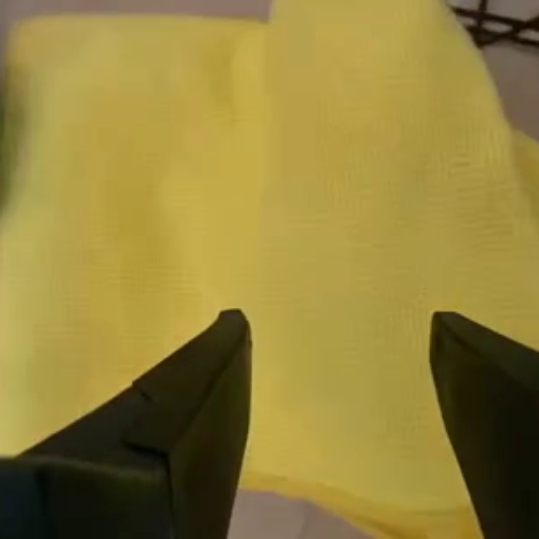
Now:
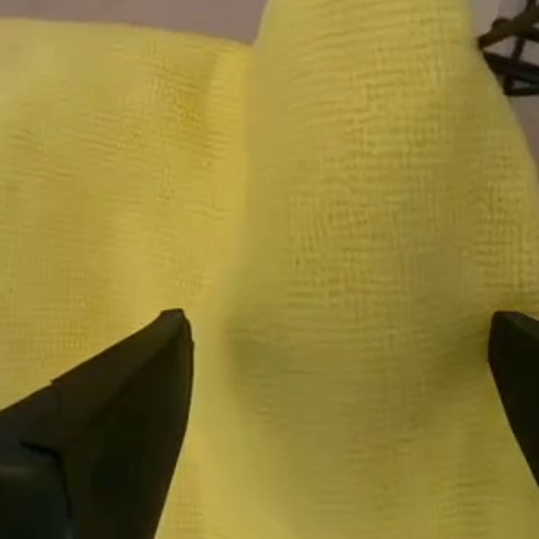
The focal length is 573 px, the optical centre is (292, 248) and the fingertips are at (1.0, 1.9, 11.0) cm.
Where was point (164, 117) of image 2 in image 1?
[200, 84]
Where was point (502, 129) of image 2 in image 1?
[474, 77]
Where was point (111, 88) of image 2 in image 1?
[158, 65]
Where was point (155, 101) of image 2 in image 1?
[192, 71]
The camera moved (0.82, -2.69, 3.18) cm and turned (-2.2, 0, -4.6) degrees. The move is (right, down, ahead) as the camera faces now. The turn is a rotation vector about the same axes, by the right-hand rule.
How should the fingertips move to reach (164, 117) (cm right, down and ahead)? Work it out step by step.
Same point in image 1: (200, 84)
Lens distortion: small
Without the rotation = (200, 84) rotated by (2.2, 0, 4.6) degrees = (213, 53)
Disparity in y = 53 - 117 = -64 px
Pixels from centre = 53 - 248 = -195 px
Depth = (focal length · move down - pixels from centre · move ahead) / disparity = (573 · (-2.69) - (-195) · 3.18) / (-64) = (-1541.37 - (-620.1)) / (-64) = -921.27 / (-64) = 14.4 cm
Right of the camera = (x - centre x) · depth / focal length = (164 - 292) · 14.4 / 573 = -3.2 cm
Down from the camera = (y - centre y) · depth / focal length = (117 - 248) · 14.4 / 573 = -3.3 cm
Offset = (right, down, depth) - fingertips = (-3.2, -3.3, 14.4) - (1.0, 1.9, 11.0) = (-4.2, -5.2, 3.4) cm
Between the fingers? no
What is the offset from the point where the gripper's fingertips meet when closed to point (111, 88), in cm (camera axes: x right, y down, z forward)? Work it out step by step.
Same point in image 1: (158, 65)
Lens distortion: small
Without the rotation = (158, 65) rotated by (2.2, 0, 4.6) degrees = (172, 30)
Disparity in x = 172 - 111 = 61 px
Pixels from centre = 172 - 292 = -120 px
Depth = (focal length · move right - pixels from centre · move ahead) / disparity = (573 · 0.82 - (-120) · 3.18) / 61 = (469.86 - (-381.6)) / 61 = 851.46 / 61 = 14.0 cm
Right of the camera = (x - centre x) · depth / focal length = (111 - 292) · 14.0 / 573 = -4.4 cm
Down from the camera = (y - centre y) · depth / focal length = (88 - 248) · 14.0 / 573 = -3.9 cm
Offset = (right, down, depth) - fingertips = (-4.4, -3.9, 14.0) - (1.0, 1.9, 11.0) = (-5.4, -5.8, 3.0) cm
Between the fingers? no
